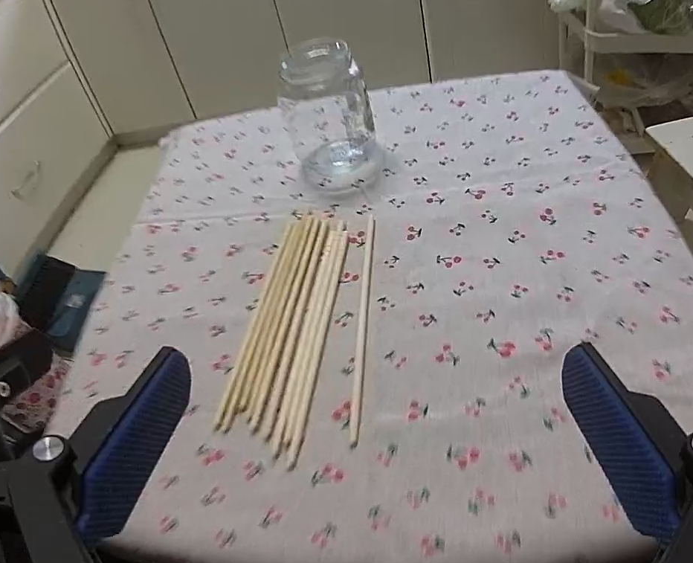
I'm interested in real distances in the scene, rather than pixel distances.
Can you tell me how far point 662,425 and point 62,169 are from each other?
1559 millimetres

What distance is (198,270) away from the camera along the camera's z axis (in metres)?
0.396

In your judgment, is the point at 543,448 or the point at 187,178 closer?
the point at 543,448

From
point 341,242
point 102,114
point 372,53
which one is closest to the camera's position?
point 341,242

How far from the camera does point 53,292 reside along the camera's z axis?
0.887 metres

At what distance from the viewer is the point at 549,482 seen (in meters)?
0.221

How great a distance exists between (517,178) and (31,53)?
1412 millimetres

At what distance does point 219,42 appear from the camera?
1.123 meters

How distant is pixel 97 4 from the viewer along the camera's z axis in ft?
3.393

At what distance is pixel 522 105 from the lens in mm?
448

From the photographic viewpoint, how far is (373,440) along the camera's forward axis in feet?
0.873

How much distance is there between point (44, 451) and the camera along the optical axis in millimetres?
71

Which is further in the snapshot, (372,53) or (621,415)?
(372,53)

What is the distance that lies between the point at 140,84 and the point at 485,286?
1.367 metres

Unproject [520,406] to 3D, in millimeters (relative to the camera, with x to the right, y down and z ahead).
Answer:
(104, 78, 256)

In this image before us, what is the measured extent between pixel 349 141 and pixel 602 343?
27.5cm

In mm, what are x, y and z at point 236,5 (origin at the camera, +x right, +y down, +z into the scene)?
(-304, -716, 1024)

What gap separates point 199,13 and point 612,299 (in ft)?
4.011

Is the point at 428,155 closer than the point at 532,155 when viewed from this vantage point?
No

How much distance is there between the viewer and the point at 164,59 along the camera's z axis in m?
1.182

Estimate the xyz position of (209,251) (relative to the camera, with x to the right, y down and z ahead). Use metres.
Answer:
(-0.126, -0.025, 0.408)

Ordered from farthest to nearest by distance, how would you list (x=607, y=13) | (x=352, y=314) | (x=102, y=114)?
1. (x=102, y=114)
2. (x=607, y=13)
3. (x=352, y=314)

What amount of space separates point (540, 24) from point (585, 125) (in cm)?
73.6
